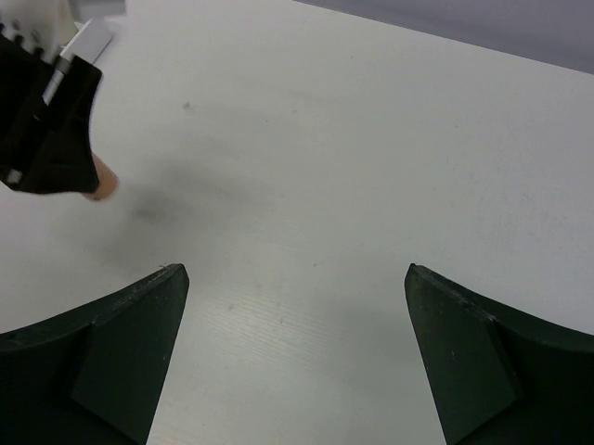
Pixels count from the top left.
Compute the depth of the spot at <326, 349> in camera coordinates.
35.1 centimetres.
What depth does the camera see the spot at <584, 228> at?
40.8 centimetres.
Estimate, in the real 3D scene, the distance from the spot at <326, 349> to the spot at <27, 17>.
34.3 centimetres.
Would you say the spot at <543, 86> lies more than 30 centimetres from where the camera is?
Yes.
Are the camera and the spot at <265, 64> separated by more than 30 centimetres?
Yes.
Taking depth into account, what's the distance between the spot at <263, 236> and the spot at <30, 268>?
24.8 centimetres.
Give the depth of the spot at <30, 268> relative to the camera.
38.3 centimetres.
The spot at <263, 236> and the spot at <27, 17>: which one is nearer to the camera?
The spot at <27, 17>.
